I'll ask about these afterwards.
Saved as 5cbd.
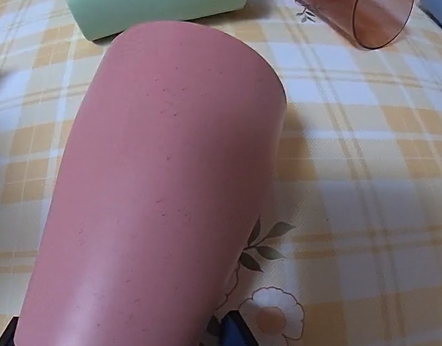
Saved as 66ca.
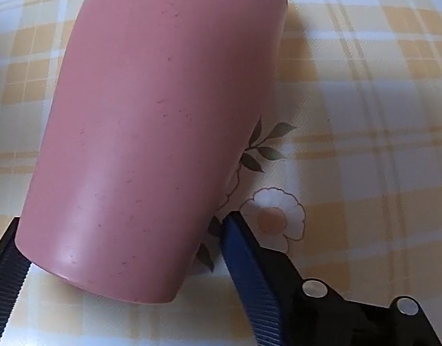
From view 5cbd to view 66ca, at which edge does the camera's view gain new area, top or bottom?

bottom

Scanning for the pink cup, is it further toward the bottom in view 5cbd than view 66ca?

yes

